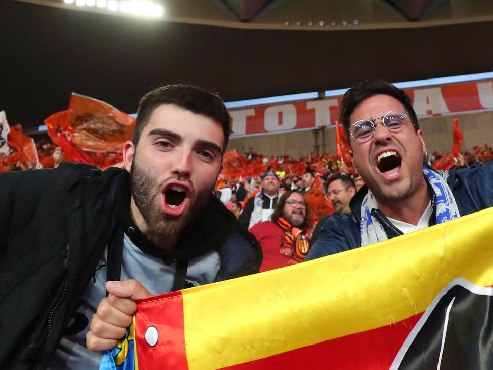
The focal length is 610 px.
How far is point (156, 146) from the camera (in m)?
1.15
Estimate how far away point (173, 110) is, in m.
1.18
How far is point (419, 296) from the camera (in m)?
0.90
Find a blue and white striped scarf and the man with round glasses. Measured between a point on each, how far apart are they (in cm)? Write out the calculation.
Blue and white striped scarf: pixel (438, 199), depth: about 122.6 cm
Man with round glasses: pixel (413, 178), depth: about 126.3 cm
Difference across the image: about 6.2 cm
Depth difference = 126.3 - 122.6 = 3.7 cm
Straight-line distance = sqrt(difference across the image^2 + depth difference^2) = sqrt(6.2^2 + 3.7^2) = 7.2 cm
